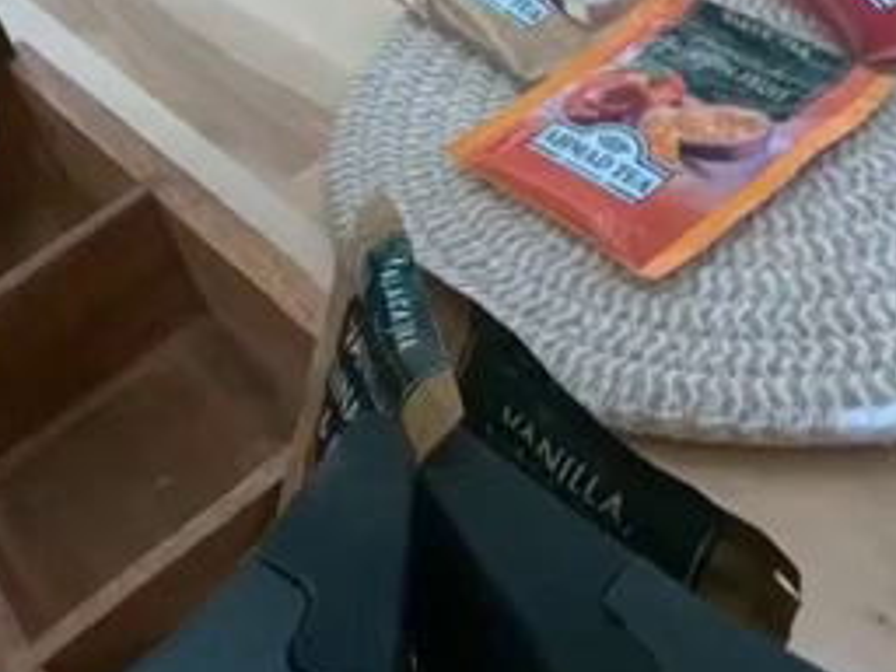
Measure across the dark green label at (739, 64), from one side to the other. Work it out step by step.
Real size ≈ 3.8 cm
Opposite edges: (667, 34), (812, 94)
Apparent size = sqrt((812 - 667)^2 + (94 - 34)^2) = 157 px
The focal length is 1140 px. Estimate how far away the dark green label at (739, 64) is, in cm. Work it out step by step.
Depth = focal length * real size / apparent size = 1140 * 3.8 / 157 = 27.6 cm
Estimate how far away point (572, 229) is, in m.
0.24
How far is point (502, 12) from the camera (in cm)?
29.7
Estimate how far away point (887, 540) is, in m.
0.19
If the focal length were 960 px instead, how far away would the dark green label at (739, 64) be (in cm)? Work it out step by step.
Depth = focal length * real size / apparent size = 960 * 3.8 / 157 = 23.2 cm
